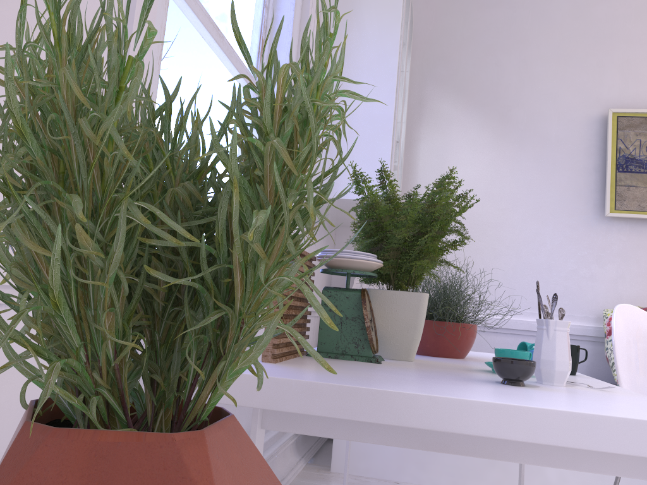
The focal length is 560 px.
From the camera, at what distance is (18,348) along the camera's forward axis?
2.73 ft

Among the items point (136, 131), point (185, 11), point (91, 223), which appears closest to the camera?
point (91, 223)

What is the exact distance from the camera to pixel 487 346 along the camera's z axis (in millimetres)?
3228

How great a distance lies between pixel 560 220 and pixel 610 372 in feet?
2.91

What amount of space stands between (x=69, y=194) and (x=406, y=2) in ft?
9.26

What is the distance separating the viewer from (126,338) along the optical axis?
0.23 m

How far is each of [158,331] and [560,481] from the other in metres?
2.57

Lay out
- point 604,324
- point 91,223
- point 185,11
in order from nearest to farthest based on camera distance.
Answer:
point 91,223 < point 185,11 < point 604,324

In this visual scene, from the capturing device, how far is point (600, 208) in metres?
3.22

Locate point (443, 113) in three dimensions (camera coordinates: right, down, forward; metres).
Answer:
(0.74, -0.80, 3.46)

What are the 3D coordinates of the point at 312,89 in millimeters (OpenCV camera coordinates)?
(-5, -67, 247)

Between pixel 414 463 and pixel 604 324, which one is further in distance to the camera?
pixel 604 324

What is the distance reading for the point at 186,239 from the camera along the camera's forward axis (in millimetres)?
272

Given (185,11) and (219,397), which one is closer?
(219,397)

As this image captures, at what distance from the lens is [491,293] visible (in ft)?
10.7

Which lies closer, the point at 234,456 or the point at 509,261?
the point at 234,456

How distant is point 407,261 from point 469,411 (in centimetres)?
64

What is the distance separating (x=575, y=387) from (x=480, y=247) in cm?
225

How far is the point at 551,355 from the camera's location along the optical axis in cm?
112

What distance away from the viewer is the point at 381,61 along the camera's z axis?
258 centimetres

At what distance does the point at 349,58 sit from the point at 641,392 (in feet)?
5.96

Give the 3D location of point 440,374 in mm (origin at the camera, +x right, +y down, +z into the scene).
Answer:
(235, 267, 1131)

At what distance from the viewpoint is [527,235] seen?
3270 mm
